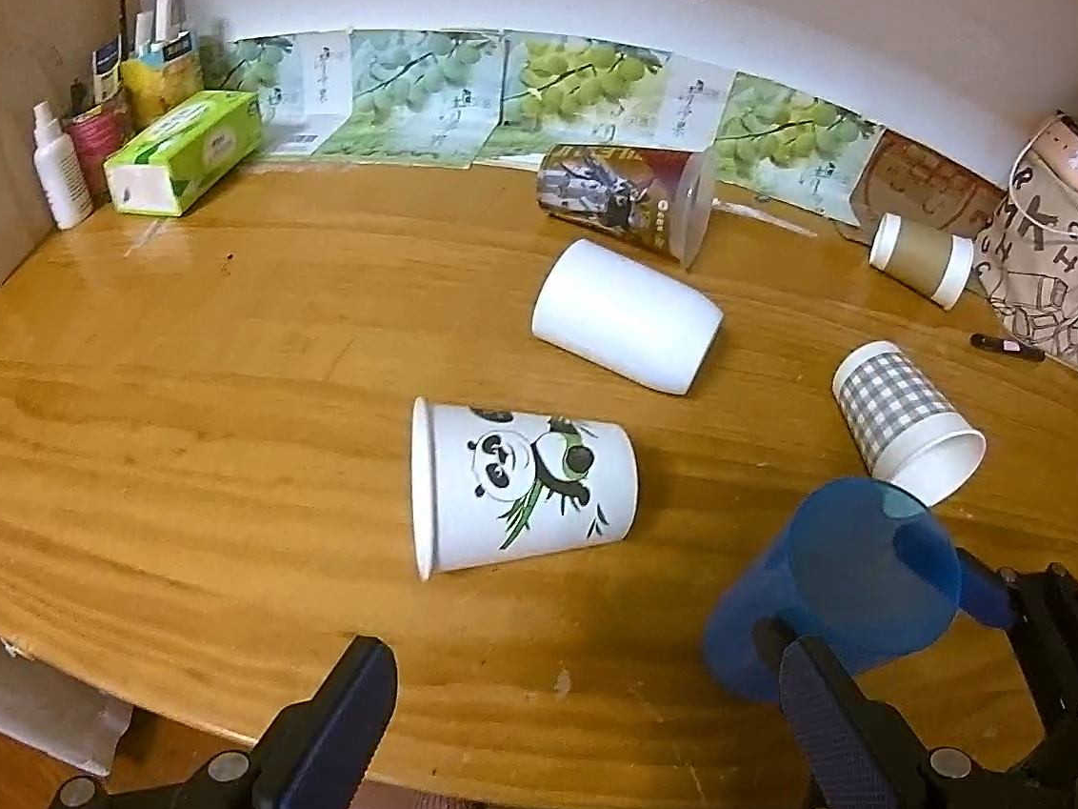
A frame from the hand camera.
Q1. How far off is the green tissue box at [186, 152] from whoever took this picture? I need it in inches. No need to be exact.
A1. It's 13 inches away.

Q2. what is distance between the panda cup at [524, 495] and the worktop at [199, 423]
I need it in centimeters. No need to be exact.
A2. 20 centimeters or so.

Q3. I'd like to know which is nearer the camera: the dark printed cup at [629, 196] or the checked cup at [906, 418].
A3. The checked cup is nearer.

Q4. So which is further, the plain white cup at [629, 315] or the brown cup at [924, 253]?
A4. The farther one is the brown cup.

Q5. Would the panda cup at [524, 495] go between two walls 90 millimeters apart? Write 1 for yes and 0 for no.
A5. 1

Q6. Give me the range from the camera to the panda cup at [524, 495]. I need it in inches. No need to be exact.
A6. 8 inches from the camera.

